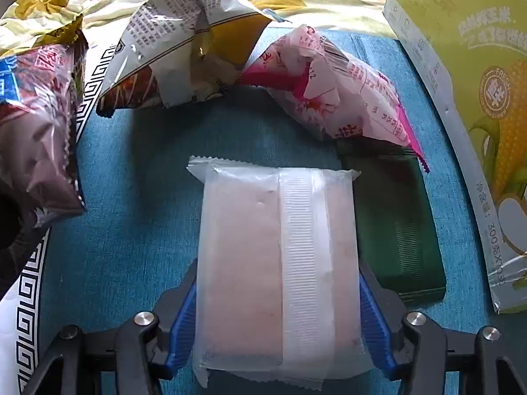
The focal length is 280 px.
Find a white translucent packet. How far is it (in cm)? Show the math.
Location: (277, 256)
Edge pixels: (197, 274), (359, 271)
Span in pixels = sqrt((359 - 197)^2 + (274 - 271)^2) = 162 px
Real span ≈ 5.4 cm
Distance from the camera = focal length * real span / span in pixels = 280 * 5.4 / 162 = 9.3 cm
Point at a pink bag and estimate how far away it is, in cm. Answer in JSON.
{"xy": [335, 87], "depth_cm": 12.2}
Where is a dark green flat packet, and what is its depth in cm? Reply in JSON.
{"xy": [393, 230], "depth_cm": 12.7}
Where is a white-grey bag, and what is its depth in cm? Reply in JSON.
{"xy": [188, 38], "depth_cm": 11.5}
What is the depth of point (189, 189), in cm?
14.2
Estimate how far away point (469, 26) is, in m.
0.114
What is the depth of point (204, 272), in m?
0.088
